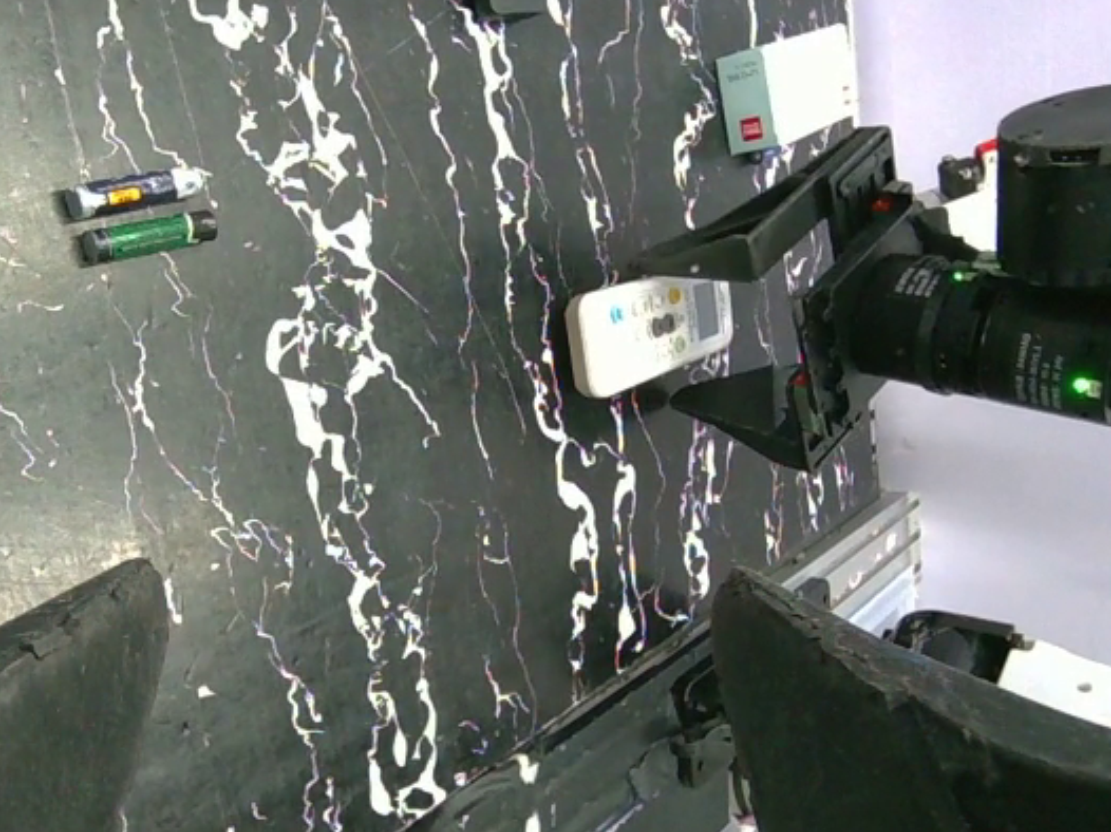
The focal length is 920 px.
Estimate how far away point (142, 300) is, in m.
0.290
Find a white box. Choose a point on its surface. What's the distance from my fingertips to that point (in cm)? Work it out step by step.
Where the fingertips would meet: at (435, 578), depth ≈ 14.9 cm
White box: at (788, 91), depth ≈ 52.7 cm
Ahead = object depth − fingertip depth = 52.7 − 14.9 = 37.8 cm
Right of the fingertips ≈ 19.9 cm
Down from the fingertips ≈ -23.7 cm
Total distance = √(ahead² + right² + down²) = √(37.8² + 19.9² + (-23.7)²) = 48.9 cm
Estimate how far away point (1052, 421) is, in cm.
69.3
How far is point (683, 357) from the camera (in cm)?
47.2
